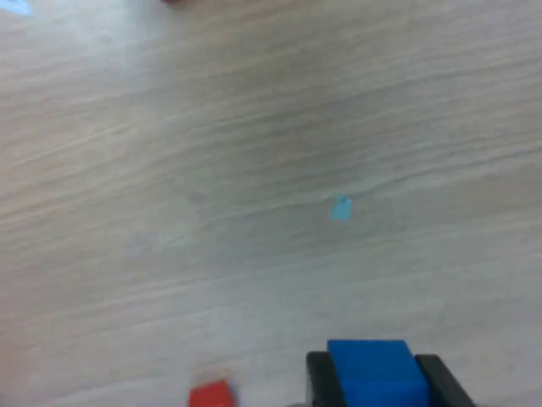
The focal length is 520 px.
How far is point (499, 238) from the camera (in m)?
0.317
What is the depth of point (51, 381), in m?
0.348
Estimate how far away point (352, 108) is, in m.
0.288
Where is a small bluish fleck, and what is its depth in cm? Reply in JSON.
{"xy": [340, 207], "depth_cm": 30.9}
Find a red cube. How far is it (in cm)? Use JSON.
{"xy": [212, 394], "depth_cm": 33.8}
